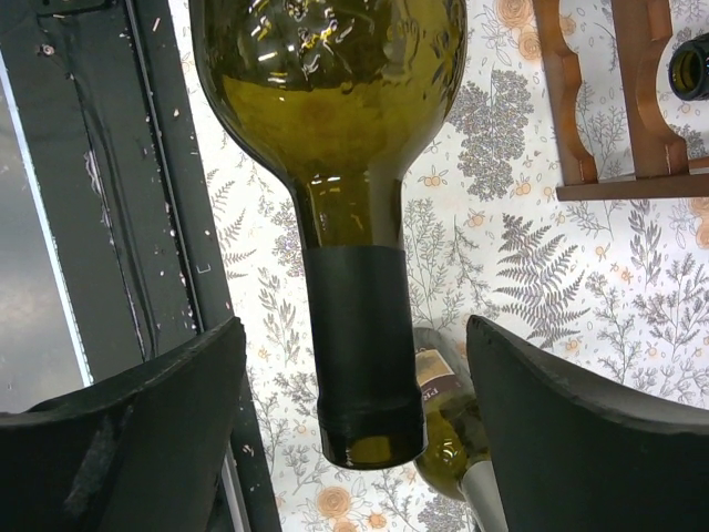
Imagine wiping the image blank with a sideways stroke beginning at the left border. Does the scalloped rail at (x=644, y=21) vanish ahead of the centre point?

no

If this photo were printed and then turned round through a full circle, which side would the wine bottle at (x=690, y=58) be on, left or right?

right

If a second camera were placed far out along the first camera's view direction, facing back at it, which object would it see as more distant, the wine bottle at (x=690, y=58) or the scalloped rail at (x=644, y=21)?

the wine bottle

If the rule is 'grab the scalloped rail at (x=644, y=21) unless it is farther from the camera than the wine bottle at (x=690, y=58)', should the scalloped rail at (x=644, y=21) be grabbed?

no

